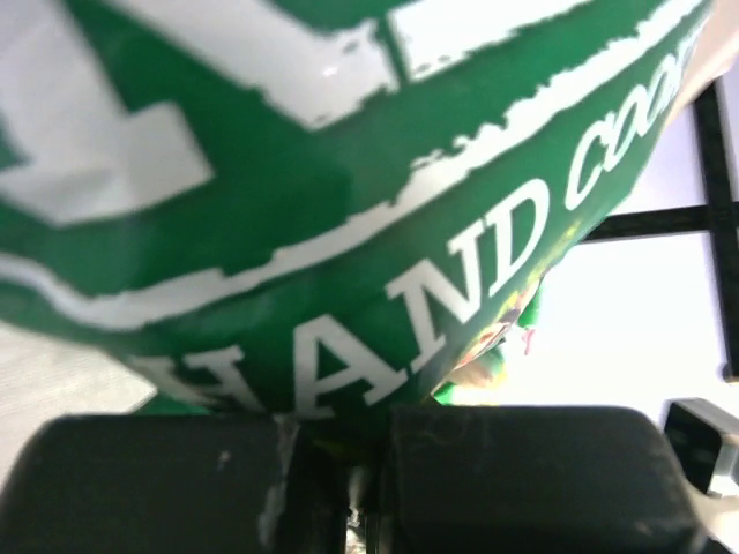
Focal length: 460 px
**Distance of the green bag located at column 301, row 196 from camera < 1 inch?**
No.

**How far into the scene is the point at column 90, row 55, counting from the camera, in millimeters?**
45

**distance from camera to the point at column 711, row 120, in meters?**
0.430

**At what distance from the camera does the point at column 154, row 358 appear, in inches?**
2.4

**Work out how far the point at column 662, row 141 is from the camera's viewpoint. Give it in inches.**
17.9

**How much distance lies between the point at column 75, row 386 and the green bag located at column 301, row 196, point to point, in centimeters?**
14.9

